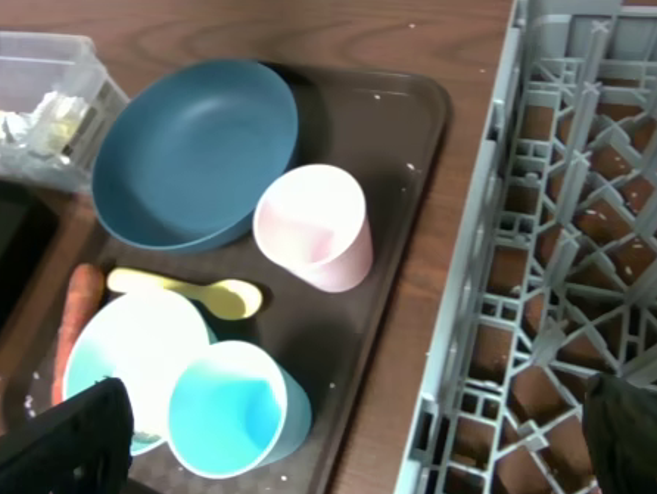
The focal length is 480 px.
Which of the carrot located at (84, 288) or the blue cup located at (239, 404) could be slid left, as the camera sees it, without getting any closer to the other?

the carrot

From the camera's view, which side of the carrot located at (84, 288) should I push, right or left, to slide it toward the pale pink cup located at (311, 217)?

left

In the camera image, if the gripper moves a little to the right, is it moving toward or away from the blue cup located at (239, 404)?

away from

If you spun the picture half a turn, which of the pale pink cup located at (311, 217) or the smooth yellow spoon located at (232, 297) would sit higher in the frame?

the smooth yellow spoon

